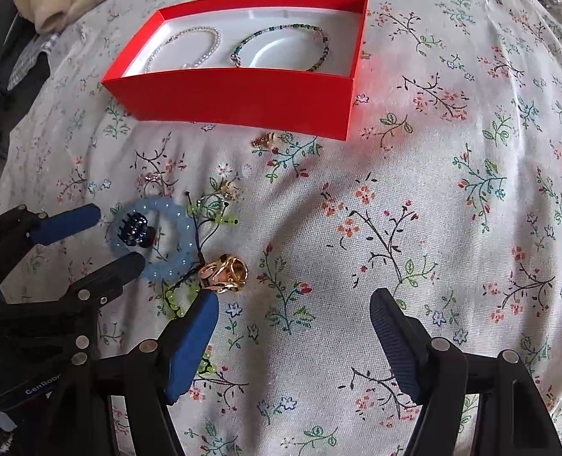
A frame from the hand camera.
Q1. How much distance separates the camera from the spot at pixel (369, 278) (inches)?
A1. 5.3 inches

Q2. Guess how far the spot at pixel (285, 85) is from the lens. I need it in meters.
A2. 0.120 meters

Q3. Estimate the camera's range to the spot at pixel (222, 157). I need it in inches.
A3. 6.6 inches

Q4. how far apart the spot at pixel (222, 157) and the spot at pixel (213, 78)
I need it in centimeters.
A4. 5.5 centimeters

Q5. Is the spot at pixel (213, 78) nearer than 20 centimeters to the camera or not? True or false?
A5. true

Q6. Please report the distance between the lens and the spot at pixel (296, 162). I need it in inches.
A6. 6.2 inches

